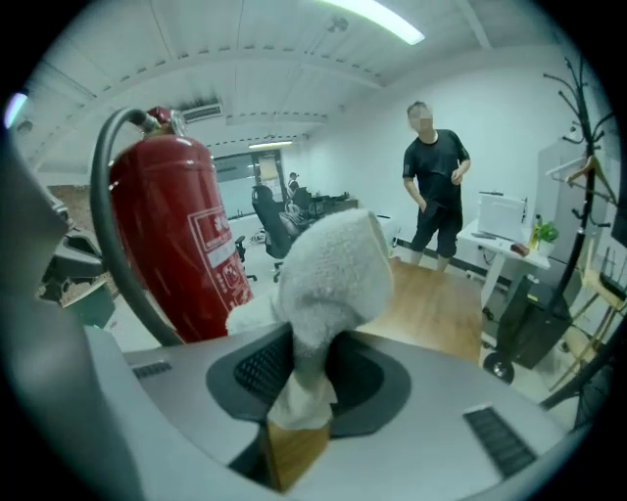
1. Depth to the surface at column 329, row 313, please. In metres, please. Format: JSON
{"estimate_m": 0.08}
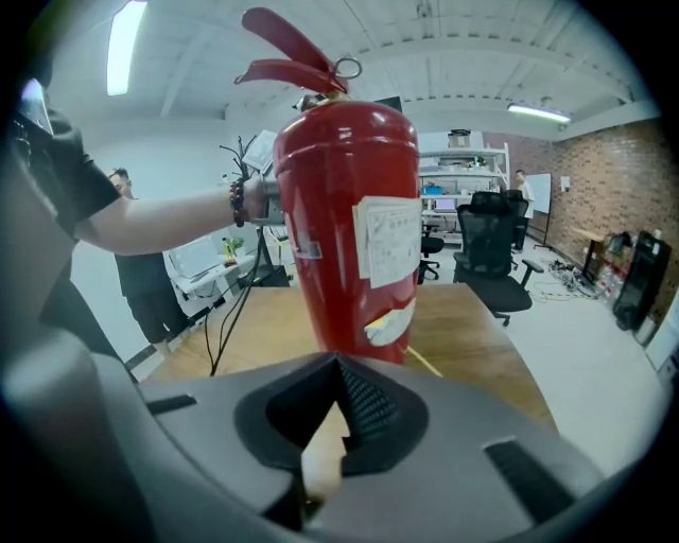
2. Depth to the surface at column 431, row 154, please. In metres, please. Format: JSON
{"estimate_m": 2.37}
